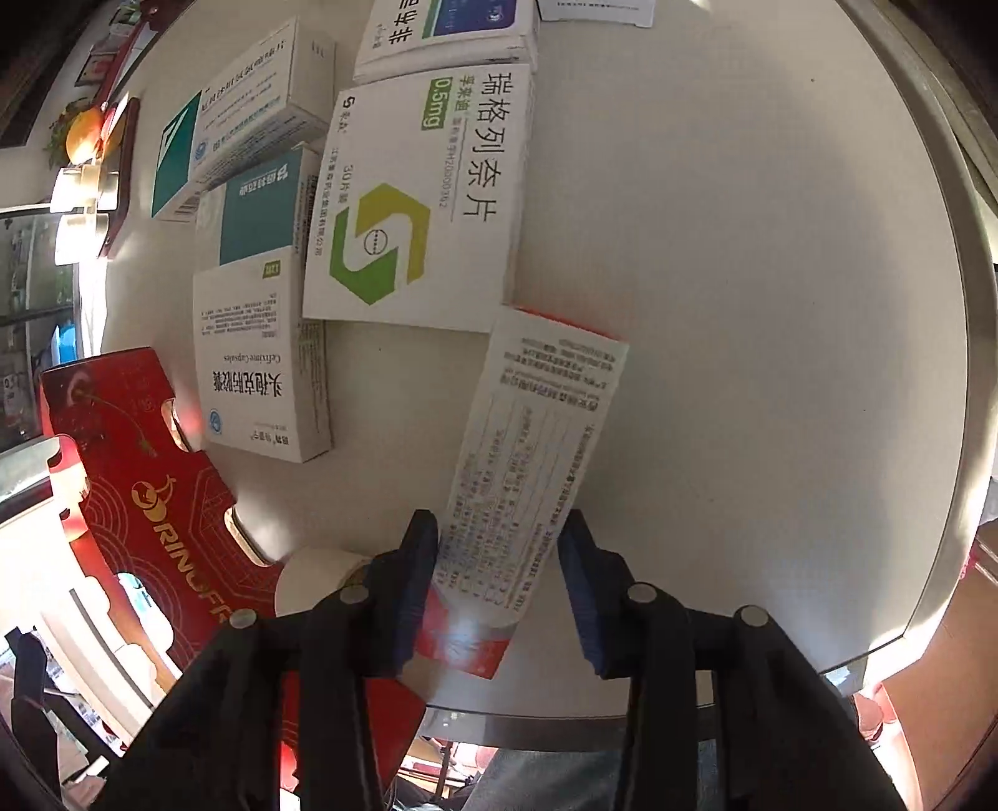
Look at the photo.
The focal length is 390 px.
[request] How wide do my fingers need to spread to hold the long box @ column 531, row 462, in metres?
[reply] ~0.034 m
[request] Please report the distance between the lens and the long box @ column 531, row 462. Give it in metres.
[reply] ~0.105 m
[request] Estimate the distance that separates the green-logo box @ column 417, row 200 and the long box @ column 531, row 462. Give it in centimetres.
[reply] ~8.6 cm
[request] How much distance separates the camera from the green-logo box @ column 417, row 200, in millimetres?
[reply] ~103 mm
